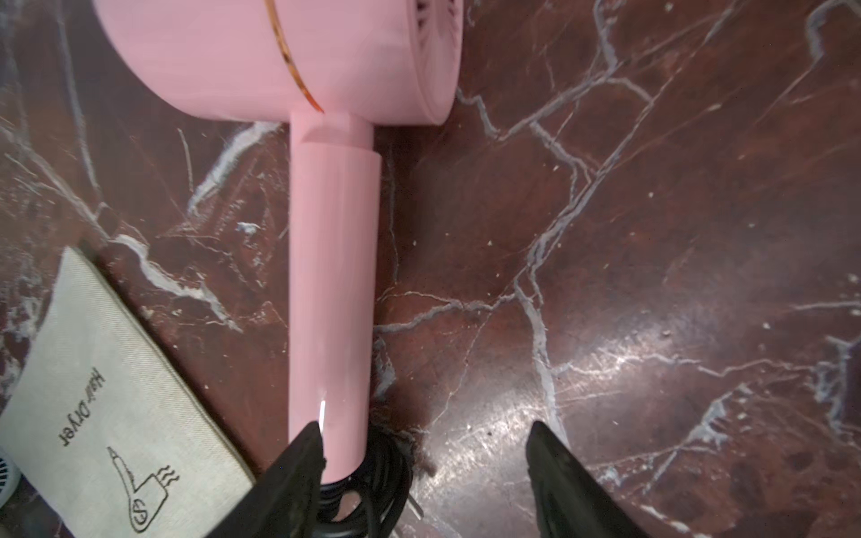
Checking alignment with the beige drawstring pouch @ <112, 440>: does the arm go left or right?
left
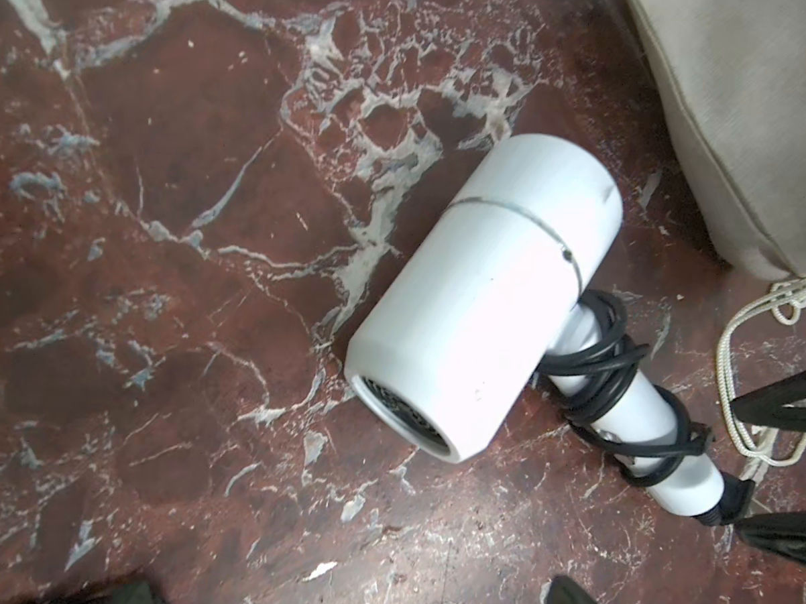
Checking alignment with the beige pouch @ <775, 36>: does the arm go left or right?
right
